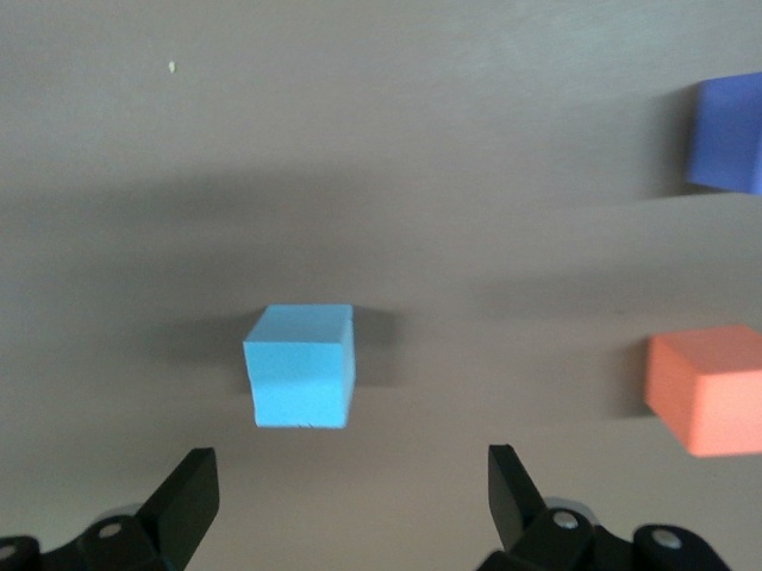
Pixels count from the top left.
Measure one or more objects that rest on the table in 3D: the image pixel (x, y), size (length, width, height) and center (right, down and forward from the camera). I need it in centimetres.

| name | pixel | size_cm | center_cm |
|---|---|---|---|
| light blue cube | [299, 358] | [5.8, 5.6, 6.9] | [-4.6, 4.6, 30.0] |

